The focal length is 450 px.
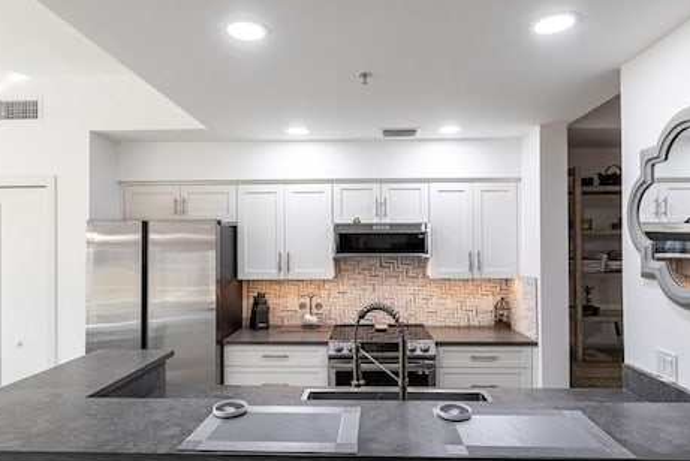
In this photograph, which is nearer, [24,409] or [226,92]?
[24,409]

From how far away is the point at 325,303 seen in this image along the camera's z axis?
404 cm

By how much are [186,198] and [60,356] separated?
1.50 metres

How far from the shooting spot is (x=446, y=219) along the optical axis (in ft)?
12.2

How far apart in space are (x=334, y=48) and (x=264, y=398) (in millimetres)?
1504

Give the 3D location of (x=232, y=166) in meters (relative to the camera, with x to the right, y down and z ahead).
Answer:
(-0.92, -0.51, 3.76)

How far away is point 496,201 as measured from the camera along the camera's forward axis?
3.70m

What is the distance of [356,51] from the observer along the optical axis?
6.60ft

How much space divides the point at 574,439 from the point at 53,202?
355 cm

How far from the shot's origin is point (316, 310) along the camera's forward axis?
403 cm

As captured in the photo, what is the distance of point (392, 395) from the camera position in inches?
87.0

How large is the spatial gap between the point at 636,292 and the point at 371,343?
1.80 metres

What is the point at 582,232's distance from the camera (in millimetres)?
3837

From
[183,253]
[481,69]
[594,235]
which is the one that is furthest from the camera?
[594,235]

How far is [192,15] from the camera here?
1.70 meters

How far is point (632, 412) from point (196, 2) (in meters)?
1.97

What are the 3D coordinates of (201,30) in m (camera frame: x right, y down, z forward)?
(-0.56, -0.77, 1.81)

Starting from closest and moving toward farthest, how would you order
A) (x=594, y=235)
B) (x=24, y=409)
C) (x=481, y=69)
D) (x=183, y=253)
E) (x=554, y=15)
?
(x=24, y=409)
(x=554, y=15)
(x=481, y=69)
(x=183, y=253)
(x=594, y=235)

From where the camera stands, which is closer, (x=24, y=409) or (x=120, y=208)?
(x=24, y=409)

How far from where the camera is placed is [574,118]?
3061 millimetres

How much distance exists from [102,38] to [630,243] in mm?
2421

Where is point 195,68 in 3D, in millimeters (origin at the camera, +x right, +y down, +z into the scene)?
(-706, -761, 2193)

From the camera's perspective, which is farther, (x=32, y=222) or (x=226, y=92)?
(x=32, y=222)
